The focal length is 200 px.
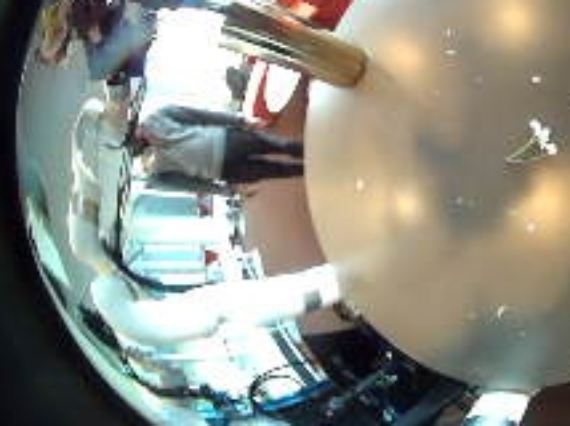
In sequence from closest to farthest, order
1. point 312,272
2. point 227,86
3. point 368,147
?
point 368,147, point 312,272, point 227,86

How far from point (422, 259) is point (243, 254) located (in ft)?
15.002

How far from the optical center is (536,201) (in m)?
0.099

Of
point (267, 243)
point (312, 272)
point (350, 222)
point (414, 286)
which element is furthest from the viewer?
point (267, 243)

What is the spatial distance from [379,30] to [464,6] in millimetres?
187

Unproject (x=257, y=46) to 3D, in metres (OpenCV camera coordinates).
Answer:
(-0.068, -0.243, 0.255)

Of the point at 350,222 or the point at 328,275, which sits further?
the point at 328,275

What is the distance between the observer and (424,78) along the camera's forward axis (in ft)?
0.626

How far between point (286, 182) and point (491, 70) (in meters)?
2.637

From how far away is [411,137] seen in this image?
0.235 meters

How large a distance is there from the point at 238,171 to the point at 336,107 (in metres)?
0.985

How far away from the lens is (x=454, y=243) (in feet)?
0.668

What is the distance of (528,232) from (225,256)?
470.1cm

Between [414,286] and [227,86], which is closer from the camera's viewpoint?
[414,286]

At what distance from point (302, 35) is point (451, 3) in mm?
254

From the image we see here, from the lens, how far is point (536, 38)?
0.032m

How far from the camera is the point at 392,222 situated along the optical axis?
29.5 cm

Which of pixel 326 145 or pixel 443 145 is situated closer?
pixel 443 145

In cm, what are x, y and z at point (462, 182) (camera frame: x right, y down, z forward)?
(20.8, -2.2, 17.8)

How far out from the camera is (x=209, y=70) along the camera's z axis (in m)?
4.168

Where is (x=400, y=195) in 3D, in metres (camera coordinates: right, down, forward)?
(0.171, -0.018, 0.272)

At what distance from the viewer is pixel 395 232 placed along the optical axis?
0.294 m

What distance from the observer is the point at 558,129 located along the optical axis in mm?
57
